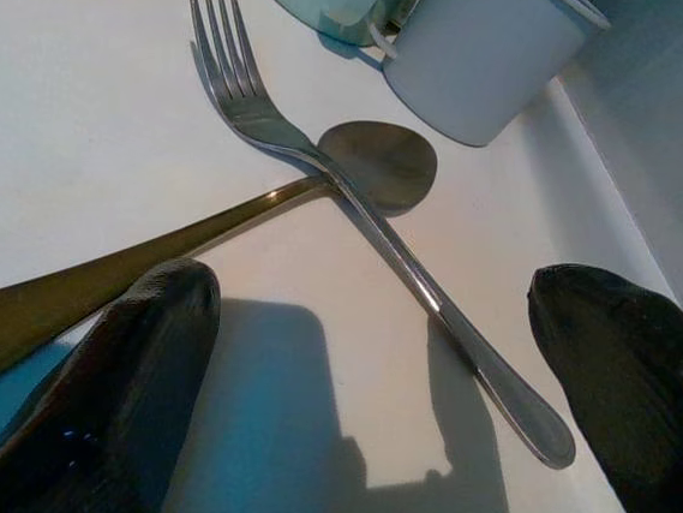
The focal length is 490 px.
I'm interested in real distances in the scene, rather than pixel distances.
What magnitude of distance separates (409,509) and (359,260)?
0.213 feet

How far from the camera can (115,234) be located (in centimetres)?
10.3

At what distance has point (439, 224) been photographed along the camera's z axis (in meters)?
0.17

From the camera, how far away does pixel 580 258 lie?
209 millimetres

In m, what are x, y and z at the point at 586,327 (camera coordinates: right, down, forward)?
(0.041, 0.012, 0.082)

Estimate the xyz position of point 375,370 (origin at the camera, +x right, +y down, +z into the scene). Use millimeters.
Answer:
(8, 28, 120)

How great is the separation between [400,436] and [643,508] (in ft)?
0.17

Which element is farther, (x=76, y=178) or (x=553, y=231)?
(x=553, y=231)

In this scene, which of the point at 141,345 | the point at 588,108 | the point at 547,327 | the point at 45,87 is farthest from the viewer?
the point at 588,108

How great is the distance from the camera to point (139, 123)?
0.415 feet

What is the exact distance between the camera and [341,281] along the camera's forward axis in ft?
0.43

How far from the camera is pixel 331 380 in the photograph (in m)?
0.11

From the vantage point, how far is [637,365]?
69mm

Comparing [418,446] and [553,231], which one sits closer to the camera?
[418,446]

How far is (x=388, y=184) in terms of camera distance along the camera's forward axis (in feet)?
0.53

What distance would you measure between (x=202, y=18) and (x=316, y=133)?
2.23 inches

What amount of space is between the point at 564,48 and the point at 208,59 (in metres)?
0.15
